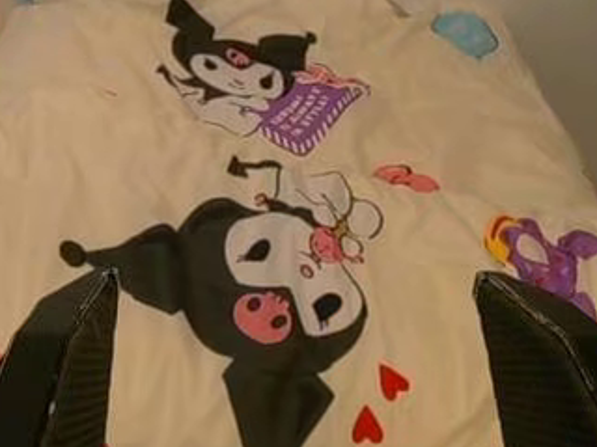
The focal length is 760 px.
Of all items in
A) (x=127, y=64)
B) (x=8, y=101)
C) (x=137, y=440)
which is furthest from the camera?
(x=127, y=64)

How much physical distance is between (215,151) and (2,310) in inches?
8.52

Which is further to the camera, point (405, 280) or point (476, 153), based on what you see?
point (476, 153)

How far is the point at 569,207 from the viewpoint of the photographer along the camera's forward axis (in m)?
0.773

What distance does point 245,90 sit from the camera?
0.824 metres

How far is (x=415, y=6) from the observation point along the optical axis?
3.186 ft

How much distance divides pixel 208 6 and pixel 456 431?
0.584 metres

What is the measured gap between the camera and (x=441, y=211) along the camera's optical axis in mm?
629

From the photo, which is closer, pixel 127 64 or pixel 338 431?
pixel 338 431

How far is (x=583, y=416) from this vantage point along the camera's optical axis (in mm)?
84

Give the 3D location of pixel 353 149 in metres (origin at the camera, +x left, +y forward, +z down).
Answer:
(-0.055, 0.781, -0.076)

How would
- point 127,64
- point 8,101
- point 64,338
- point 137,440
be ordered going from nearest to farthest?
point 64,338 → point 137,440 → point 8,101 → point 127,64

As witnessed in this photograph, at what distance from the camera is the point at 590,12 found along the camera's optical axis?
1032 mm

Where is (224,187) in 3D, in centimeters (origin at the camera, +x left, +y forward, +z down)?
(5.7, 58.7, -2.9)

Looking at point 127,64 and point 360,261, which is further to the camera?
point 127,64

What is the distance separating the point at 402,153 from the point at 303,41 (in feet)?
0.678

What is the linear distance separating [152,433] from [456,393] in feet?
0.669

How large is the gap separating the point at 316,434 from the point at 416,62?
1.794 feet

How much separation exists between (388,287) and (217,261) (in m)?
0.125

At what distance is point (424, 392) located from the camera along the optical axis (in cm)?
51.8

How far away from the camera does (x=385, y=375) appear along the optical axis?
0.516 meters

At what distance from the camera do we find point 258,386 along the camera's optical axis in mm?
494

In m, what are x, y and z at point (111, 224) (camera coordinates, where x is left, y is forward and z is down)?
(0.135, 0.540, 0.000)
